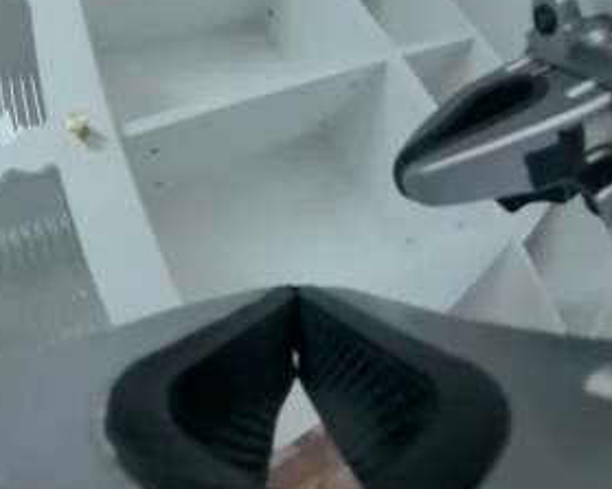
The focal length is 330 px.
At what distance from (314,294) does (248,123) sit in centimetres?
35.8

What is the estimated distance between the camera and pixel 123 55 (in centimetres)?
51.6

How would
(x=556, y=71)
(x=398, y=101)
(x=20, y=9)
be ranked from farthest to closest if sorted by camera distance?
(x=398, y=101) > (x=20, y=9) > (x=556, y=71)

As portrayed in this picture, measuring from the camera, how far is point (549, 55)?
0.142 m

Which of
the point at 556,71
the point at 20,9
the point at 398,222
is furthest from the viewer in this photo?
the point at 398,222

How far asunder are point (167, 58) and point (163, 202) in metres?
0.305

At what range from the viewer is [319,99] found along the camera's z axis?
0.469m

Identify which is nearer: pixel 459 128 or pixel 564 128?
pixel 564 128

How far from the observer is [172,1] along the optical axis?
46.6 cm

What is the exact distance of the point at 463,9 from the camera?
0.796m

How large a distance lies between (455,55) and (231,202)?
22.35 inches

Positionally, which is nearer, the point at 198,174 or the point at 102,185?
the point at 102,185

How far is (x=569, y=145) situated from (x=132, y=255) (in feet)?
0.982

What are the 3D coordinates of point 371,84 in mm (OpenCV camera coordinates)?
(116, -260, 503)

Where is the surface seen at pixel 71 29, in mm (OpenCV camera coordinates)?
(-261, -217, 255)

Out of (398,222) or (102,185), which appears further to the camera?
(398,222)

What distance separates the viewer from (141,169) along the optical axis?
1.256 ft

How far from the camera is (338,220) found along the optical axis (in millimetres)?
643

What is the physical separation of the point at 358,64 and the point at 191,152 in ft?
0.892

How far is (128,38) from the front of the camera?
19.69 inches

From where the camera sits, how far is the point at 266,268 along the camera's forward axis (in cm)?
57.4

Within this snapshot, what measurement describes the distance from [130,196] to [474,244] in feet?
1.621

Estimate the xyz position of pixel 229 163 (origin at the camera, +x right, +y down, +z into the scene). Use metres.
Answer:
(-0.130, -0.134, 0.543)
